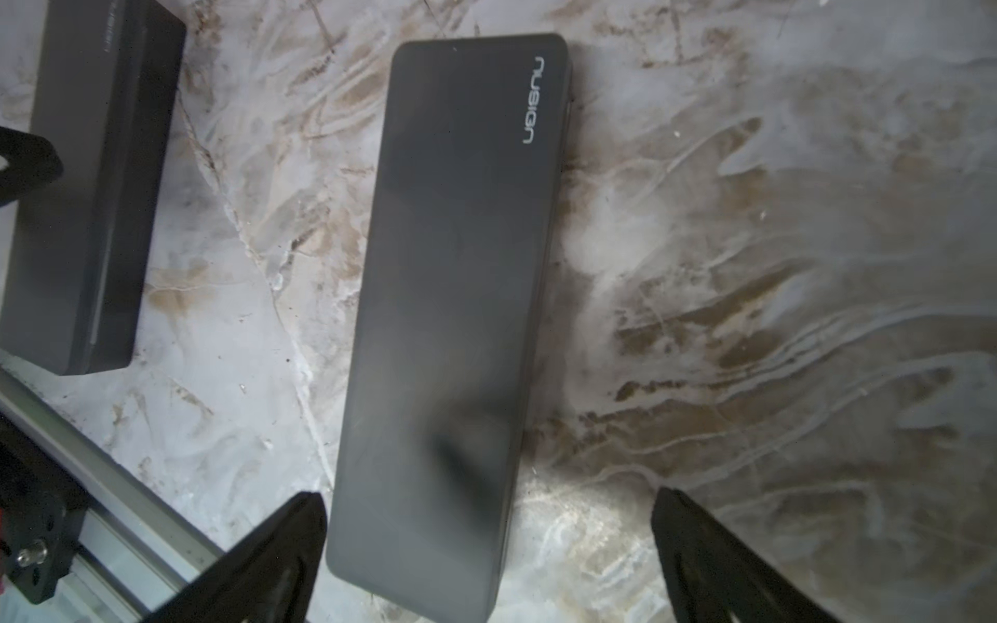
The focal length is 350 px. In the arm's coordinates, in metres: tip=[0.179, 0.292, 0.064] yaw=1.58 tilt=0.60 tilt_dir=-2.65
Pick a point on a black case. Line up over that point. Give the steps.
Black case: pixel (475, 115)
Spot straight below the gripper: (517, 472)
Offset right in the picture ≈ -0.014 m
Offset up in the picture ≈ 0.117 m
Picture right, in the arm's axes = (cos(yaw), sin(yaw)) = (cos(1.58), sin(1.58)) = (-0.009, 1.000)
Picture up, in the arm's axes = (-sin(yaw), cos(yaw)) = (-1.000, -0.009)
Move = offset right × picture right + offset up × picture up = -0.014 × (-0.009, 1.000) + 0.117 × (-1.000, -0.009) = (-0.117, -0.015) m
Goal = tip + move = (0.179, 0.292) + (-0.117, -0.015) = (0.062, 0.277) m
Length of the move = √((-0.117)² + (-0.015)²) = 0.118 m
Lined up before the move (within 0.02 m)? 0.118 ≥ 0.02, so no
